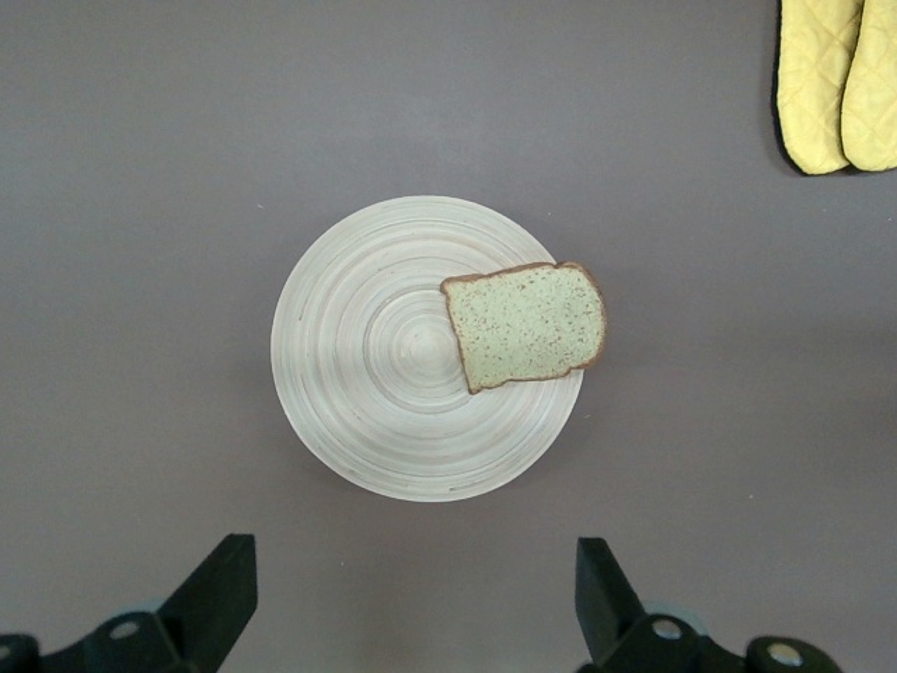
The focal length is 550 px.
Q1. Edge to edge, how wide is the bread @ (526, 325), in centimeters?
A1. Around 14.0 centimeters, I'd say.

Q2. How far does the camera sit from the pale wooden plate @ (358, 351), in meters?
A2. It's 0.541 meters away.

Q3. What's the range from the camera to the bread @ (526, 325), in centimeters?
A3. Maybe 50.6 centimeters.

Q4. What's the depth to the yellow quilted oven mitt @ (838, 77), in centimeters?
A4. Depth: 49.7 centimeters.

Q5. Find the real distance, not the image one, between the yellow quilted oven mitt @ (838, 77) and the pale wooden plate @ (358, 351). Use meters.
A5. Straight line: 0.518 meters.

